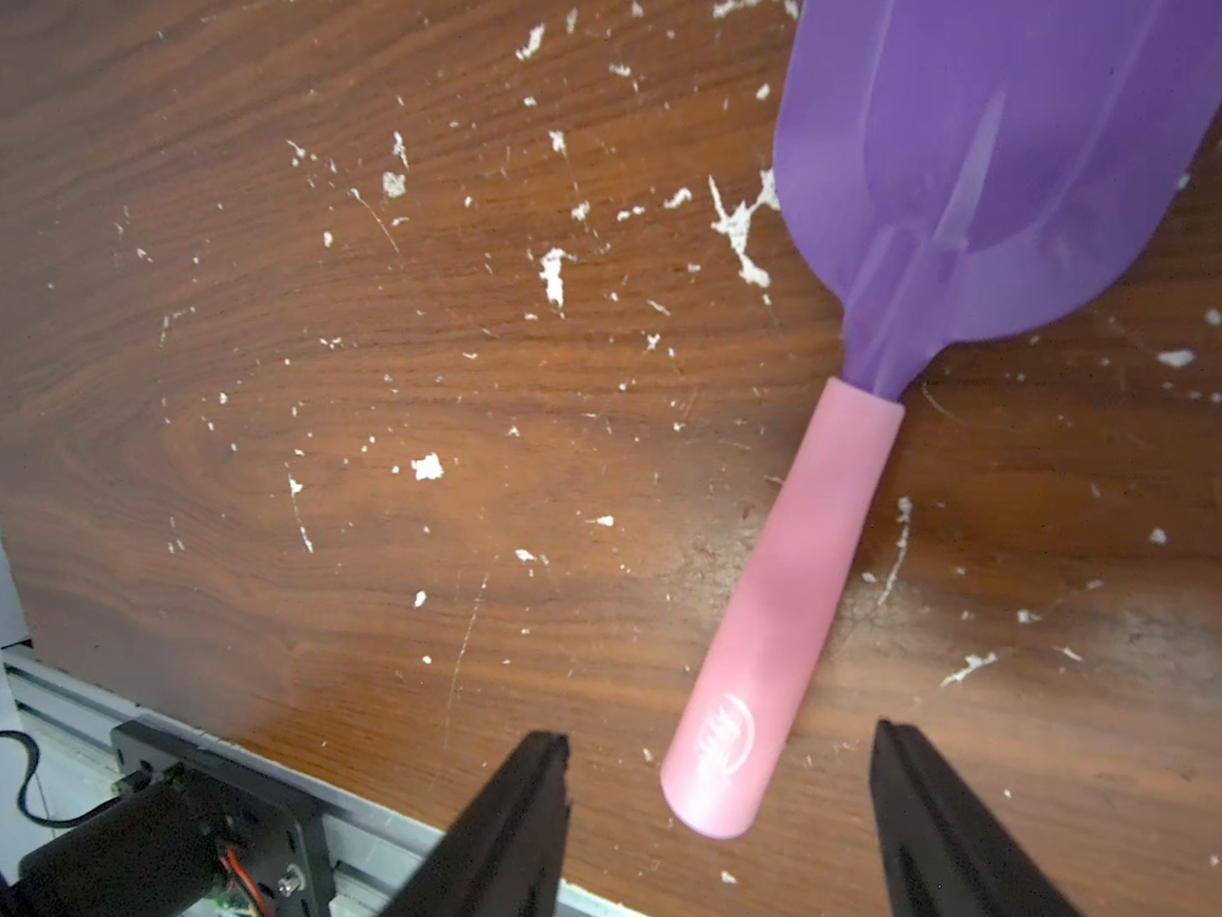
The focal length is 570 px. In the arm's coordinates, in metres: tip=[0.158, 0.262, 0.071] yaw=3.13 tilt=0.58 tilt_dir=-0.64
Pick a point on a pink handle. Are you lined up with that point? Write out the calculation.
Pink handle: at (756, 674)
Spot straight below the gripper: (794, 666)
Offset right in the picture: about -0.008 m
Offset up in the picture: about -0.003 m
Picture right, in the arm's axes = (cos(yaw), sin(yaw)) = (cos(3.13), sin(3.13)) = (-1.000, 0.012)
Picture up, in the arm's axes = (-sin(yaw), cos(yaw)) = (-0.012, -1.000)
Move = offset right * picture right + offset up * picture up = -0.008 * (-1.000, 0.012) + (-0.003) * (-0.012, -1.000) = (0.008, 0.003) m
Goal = tip + move = (0.158, 0.262) + (0.008, 0.003) = (0.166, 0.265) m
Distance to move = sqrt(0.008^2 + 0.003^2) = 0.009 m
Lined up (within 0.02 m)? 0.009 < 0.02, so yes
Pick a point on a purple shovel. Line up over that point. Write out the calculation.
Purple shovel: at (1008, 74)
Spot straight below the gripper: (794, 666)
Offset right in the picture: about 0.034 m
Offset up in the picture: about 0.112 m
Picture right, in the arm's axes = (cos(yaw), sin(yaw)) = (cos(3.13), sin(3.13)) = (-1.000, 0.012)
Picture up, in the arm's axes = (-sin(yaw), cos(yaw)) = (-0.012, -1.000)
Move = offset right * picture right + offset up * picture up = 0.034 * (-1.000, 0.012) + 0.112 * (-0.012, -1.000) = (-0.035, -0.112) m
Goal = tip + move = (0.158, 0.262) + (-0.035, -0.112) = (0.123, 0.150) m
Distance to move = sqrt((-0.035)^2 + (-0.112)^2) = 0.117 m
Lined up before moving (within 0.02 m)? 0.117 >= 0.02, so no
